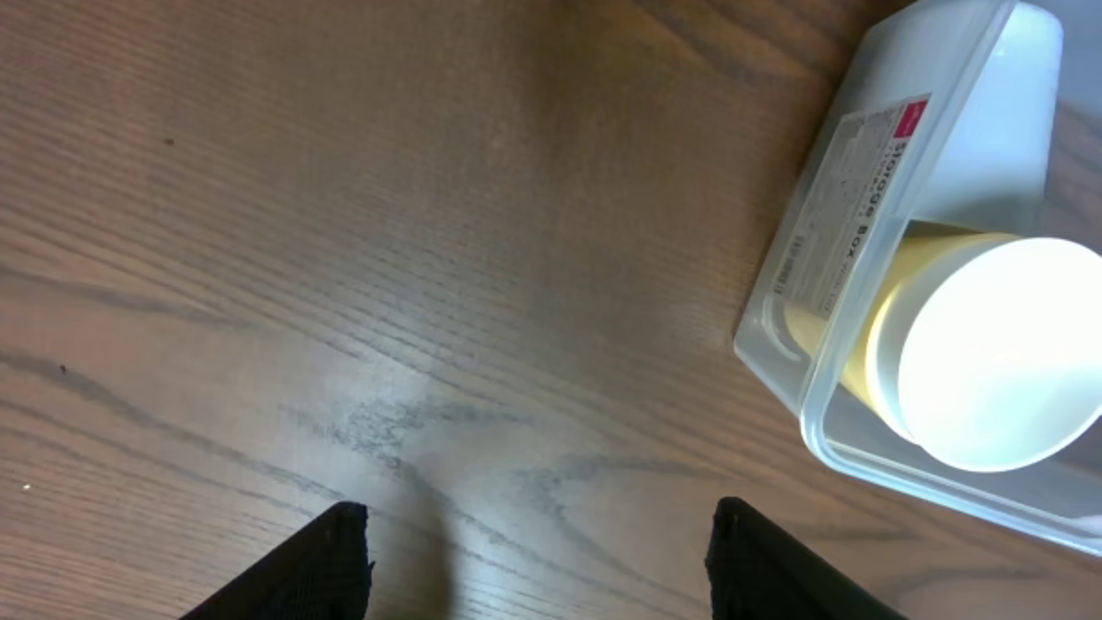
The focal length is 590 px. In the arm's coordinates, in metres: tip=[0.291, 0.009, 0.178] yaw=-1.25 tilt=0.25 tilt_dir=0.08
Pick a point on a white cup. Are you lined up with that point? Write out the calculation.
White cup: at (1005, 348)
Spot straight below the gripper: (499, 308)
Offset right in the image ≈ 0.160 m
Offset up in the image ≈ 0.007 m (measured parallel to the ground, though from here the point appears below the landing spot)
Image right, in the arm's axes = (cos(yaw), sin(yaw)) = (cos(-1.25), sin(-1.25)) = (0.315, -0.949)
Image up, in the arm's axes = (-sin(yaw), cos(yaw)) = (0.949, 0.315)
Move = offset right × image right + offset up × image up = 0.160 × (0.315, -0.949) + 0.007 × (0.949, 0.315) = (0.057, -0.150) m
Goal = tip + move = (0.291, 0.009) + (0.057, -0.150) = (0.348, -0.141) m
Distance to move = √(0.057² + (-0.150)²) = 0.160 m
Lined up (within 0.02 m)? 0.160 ≥ 0.02, so no
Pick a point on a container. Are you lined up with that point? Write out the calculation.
Container: at (849, 194)
Spot straight below the gripper: (499, 308)
Offset right in the image ≈ 0.129 m
Offset up in the image ≈ 0.055 m
Image right, in the arm's axes = (cos(yaw), sin(yaw)) = (cos(-1.25), sin(-1.25)) = (0.315, -0.949)
Image up, in the arm's axes = (-sin(yaw), cos(yaw)) = (0.949, 0.315)
Move = offset right × image right + offset up × image up = 0.129 × (0.315, -0.949) + 0.055 × (0.949, 0.315) = (0.093, -0.105) m
Goal = tip + move = (0.291, 0.009) + (0.093, -0.105) = (0.384, -0.096) m
Distance to move = √(0.093² + (-0.105)²) = 0.140 m
Lined up (within 0.02 m)? 0.140 ≥ 0.02, so no
